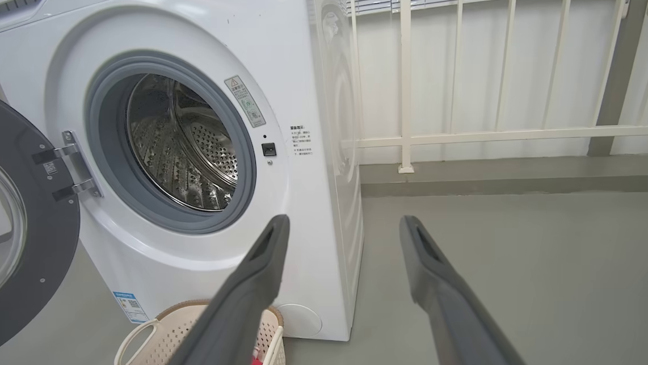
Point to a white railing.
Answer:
(403,87)

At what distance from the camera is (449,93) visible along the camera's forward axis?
4.218 feet

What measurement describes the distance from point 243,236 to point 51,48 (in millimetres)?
453

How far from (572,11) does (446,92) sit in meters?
0.568

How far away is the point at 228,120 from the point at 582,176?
1.406 m

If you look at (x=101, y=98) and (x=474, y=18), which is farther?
(x=474, y=18)

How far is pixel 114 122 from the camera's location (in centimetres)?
57.0

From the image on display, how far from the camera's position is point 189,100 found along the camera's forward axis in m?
0.857

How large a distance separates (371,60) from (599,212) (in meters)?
1.109

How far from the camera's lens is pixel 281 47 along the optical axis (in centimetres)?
39.7

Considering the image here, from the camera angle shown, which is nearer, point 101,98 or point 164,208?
point 101,98

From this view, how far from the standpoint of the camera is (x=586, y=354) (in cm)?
50.8

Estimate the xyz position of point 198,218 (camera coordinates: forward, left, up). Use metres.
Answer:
(0.613, 0.274, -0.079)

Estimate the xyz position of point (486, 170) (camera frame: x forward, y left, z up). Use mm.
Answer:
(1295, -771, 57)

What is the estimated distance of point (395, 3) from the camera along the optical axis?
3.803ft

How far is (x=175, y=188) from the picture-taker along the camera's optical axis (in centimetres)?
81.3

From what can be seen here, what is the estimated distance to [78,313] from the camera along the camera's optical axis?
2.752ft

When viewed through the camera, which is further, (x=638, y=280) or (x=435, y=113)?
(x=435, y=113)
